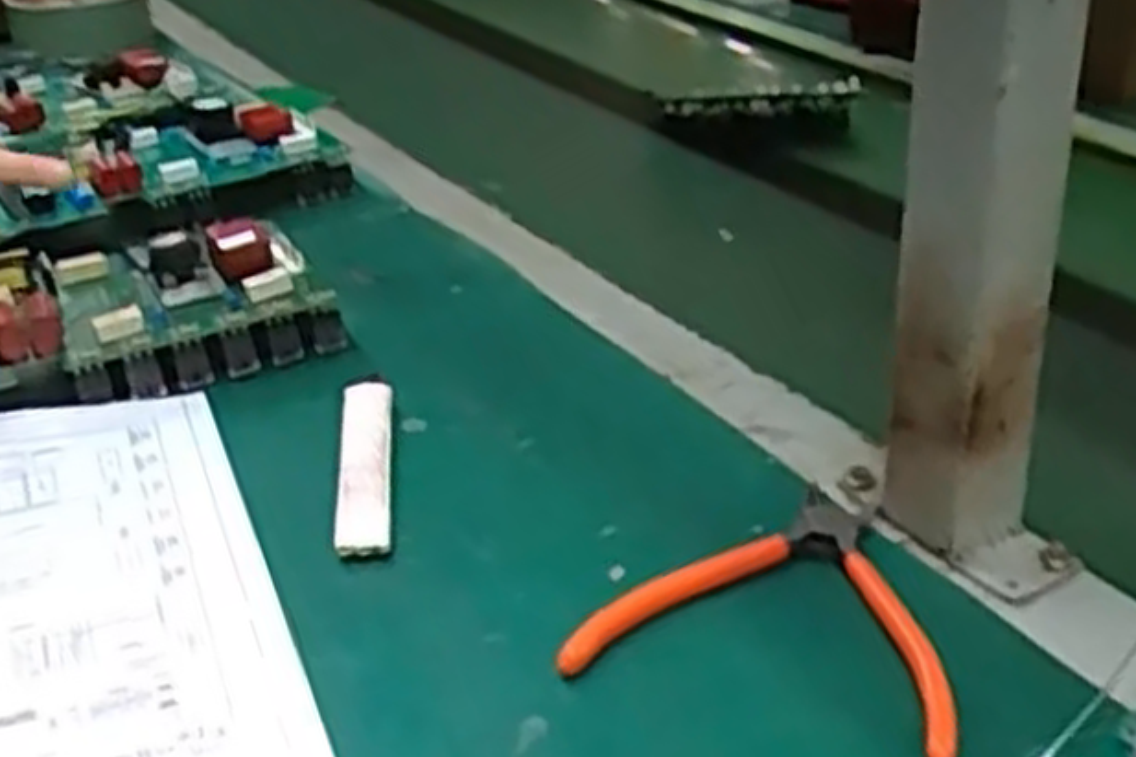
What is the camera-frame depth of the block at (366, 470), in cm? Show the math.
Edge pixels: (364, 381), (362, 560)
Real span parallel to the image plane: about 7.6 cm
Span in the image = sqrt((364 - 362)^2 + (560 - 381)^2) = 179 px
Focal length: about 1370 px
Distance = focal length * real span / span in the image = 1370 * 7.6 / 179 = 58.2 cm
